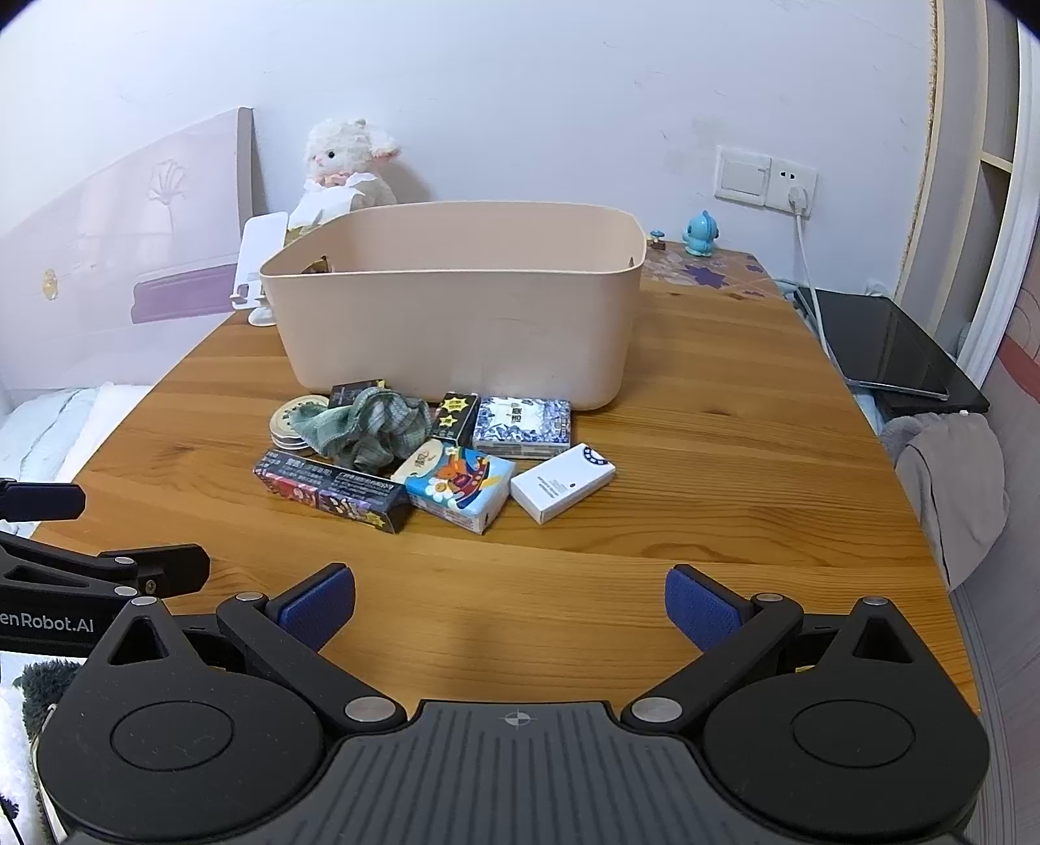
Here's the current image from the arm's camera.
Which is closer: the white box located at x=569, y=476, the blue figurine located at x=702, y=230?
the white box

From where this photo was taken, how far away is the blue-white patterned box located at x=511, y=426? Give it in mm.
323 mm

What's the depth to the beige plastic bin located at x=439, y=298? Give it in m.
0.295 m

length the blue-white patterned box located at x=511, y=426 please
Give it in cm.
6.4 cm

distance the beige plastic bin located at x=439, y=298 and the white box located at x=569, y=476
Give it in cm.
13.9 cm

